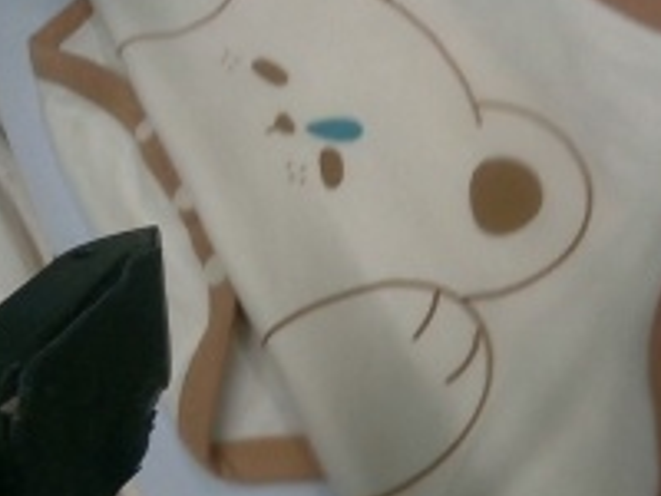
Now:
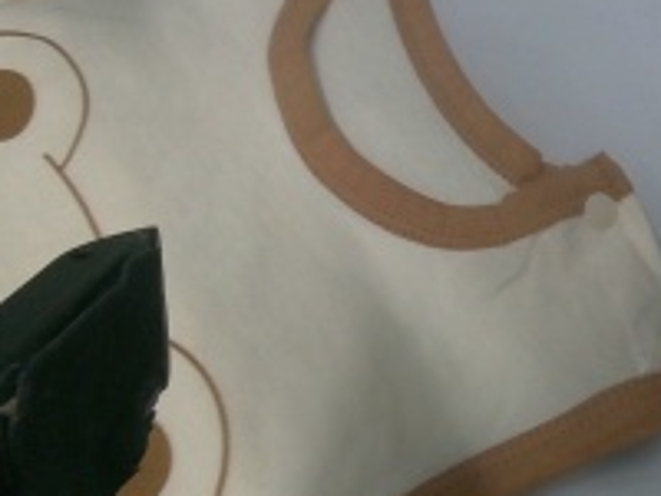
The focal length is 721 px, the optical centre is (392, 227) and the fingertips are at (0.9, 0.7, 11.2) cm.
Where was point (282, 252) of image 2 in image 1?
[585, 52]
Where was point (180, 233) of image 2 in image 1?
[501, 38]
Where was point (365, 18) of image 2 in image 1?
out of view
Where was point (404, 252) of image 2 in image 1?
out of view
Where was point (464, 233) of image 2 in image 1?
out of view
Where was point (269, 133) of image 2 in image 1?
out of view
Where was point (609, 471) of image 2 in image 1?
out of view
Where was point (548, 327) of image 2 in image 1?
out of view
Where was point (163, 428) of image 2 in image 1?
[529, 168]
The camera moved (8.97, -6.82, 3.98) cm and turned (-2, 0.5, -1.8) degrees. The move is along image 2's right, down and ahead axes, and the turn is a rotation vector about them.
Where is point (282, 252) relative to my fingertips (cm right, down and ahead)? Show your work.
Same point in image 1: (585, 52)
Lens distortion: small
With the camera's turn undone = (585, 52) rotated by (2, -0.5, 1.8) degrees = (586, 32)
Disparity in x = 586 − 282 = 304 px
Pixels from centre = 586 − 392 = 194 px
Depth = (focal length × move right − pixels from centre × move ahead) / disparity = (721 × 8.97 − 194 × 3.98) / 304 = (6467.37 − 772.12) / 304 = 5695.25 / 304 = 18.7 cm
Right of the camera = (x − centre x) × depth / focal length = (282 − 392) × 18.7 / 721 = -2.9 cm
Down from the camera = (y − centre y) × depth / focal length = (252 − 227) × 18.7 / 721 = 0.6 cm
From the fingertips = (right, down, depth) − fingertips = (-2.9, 0.6, 18.7) − (0.9, 0.7, 11.2) = (-3.8, -0.1, 7.5) cm
Is that point where the fingertips would close? no
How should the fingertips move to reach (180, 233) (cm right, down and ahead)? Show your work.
Same point in image 1: (501, 38)
Lens distortion: small
With the camera's turn undone = (501, 38) rotated by (2, -0.5, 1.8) degrees = (502, 15)
Disparity in x = 502 − 180 = 322 px
Pixels from centre = 502 − 392 = 110 px
Depth = (focal length × move right − pixels from centre × move ahead) / disparity = (721 × 8.97 − 110 × 3.98) / 322 = (6467.37 − 437.8) / 322 = 6029.57 / 322 = 18.7 cm
Right of the camera = (x − centre x) × depth / focal length = (180 − 392) × 18.7 / 721 = -5.5 cm
Down from the camera = (y − centre y) × depth / focal length = (233 − 227) × 18.7 / 721 = 0.2 cm
From the fingertips = (right, down, depth) − fingertips = (-5.5, 0.2, 18.7) − (0.9, 0.7, 11.2) = (-6.4, -0.5, 7.5) cm
Is that point where the fingertips would close? no
